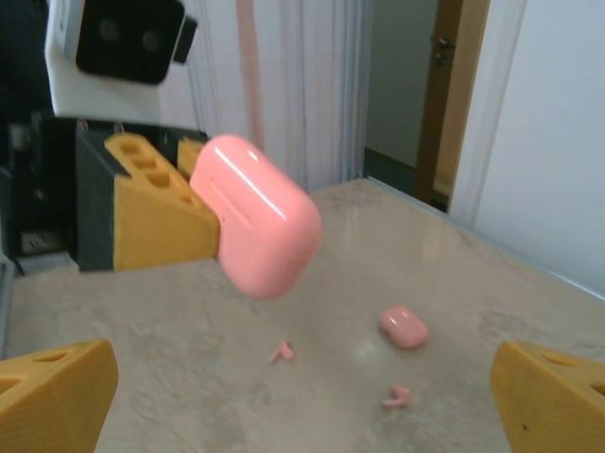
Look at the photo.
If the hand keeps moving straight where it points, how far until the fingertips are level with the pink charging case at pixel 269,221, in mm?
37 millimetres
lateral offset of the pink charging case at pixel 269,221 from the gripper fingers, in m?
left by 0.011 metres
